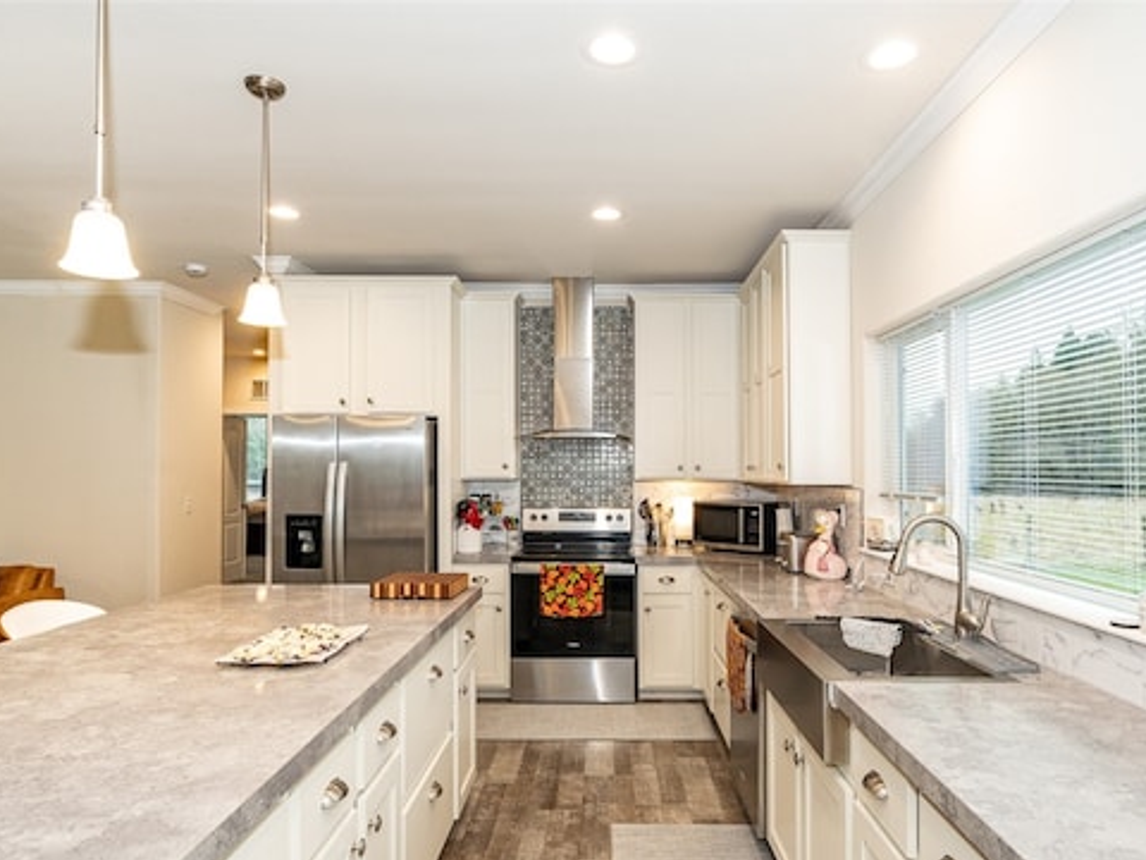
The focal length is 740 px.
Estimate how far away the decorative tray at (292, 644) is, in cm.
181.6
